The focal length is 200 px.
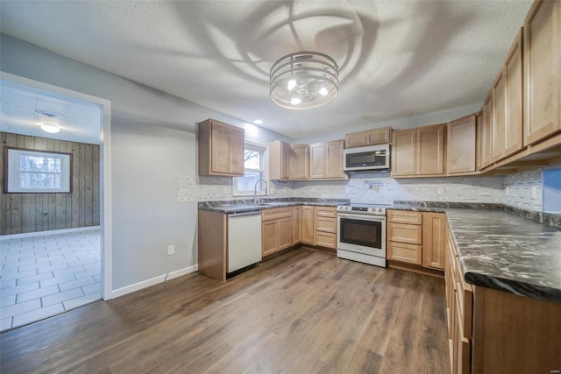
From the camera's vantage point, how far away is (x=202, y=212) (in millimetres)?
2996

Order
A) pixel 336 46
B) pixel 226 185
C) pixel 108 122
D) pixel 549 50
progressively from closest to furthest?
pixel 549 50 < pixel 336 46 < pixel 108 122 < pixel 226 185

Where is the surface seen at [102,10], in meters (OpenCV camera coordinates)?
(-1.31, -1.29, 1.49)

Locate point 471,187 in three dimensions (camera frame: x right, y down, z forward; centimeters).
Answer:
(289, 1, 307)

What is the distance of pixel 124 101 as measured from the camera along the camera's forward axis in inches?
94.0

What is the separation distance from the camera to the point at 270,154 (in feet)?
14.3

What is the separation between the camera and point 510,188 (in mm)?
2596

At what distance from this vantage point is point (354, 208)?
11.3ft

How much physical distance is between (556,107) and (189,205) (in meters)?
3.34

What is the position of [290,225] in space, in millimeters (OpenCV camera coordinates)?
(192, 736, 3863)

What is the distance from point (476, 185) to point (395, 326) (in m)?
2.60

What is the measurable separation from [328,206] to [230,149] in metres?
2.03

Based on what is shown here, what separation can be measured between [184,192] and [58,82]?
164 centimetres

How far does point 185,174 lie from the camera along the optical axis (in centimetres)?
292

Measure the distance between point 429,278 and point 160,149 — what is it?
4011 mm

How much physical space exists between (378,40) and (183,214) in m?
3.00

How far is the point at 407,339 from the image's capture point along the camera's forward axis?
1.63m

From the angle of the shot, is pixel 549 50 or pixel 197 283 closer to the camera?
pixel 549 50

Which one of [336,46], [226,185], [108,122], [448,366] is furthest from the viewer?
[226,185]

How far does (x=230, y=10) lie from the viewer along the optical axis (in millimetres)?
1472

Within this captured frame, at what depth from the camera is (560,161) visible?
1492 millimetres

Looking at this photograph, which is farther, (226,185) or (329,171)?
(329,171)

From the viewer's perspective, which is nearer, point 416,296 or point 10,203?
point 416,296
